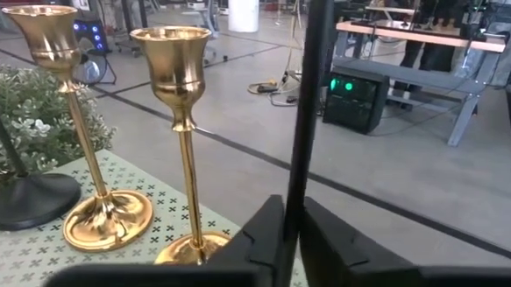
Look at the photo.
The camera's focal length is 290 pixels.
> Check the distance from my fingertips to the black holder at <42, 195>. Give it in m. Roughly is fine.
0.23
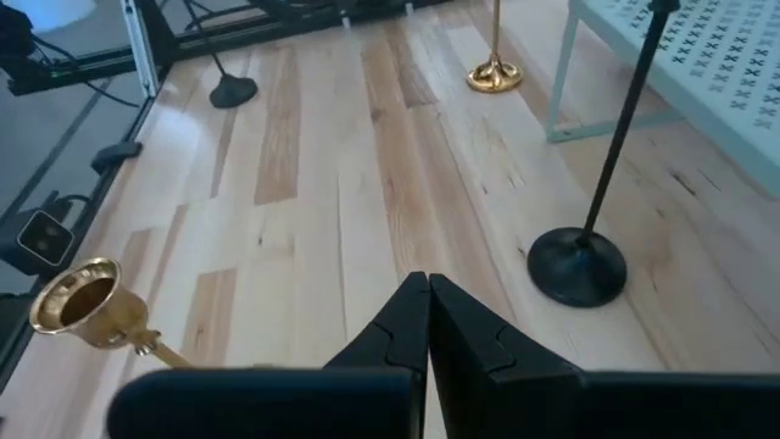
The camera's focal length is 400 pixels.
> Check the distance from my fingertips to the black holder at <578, 270>. Give it in m. Roughly is fine.
0.20
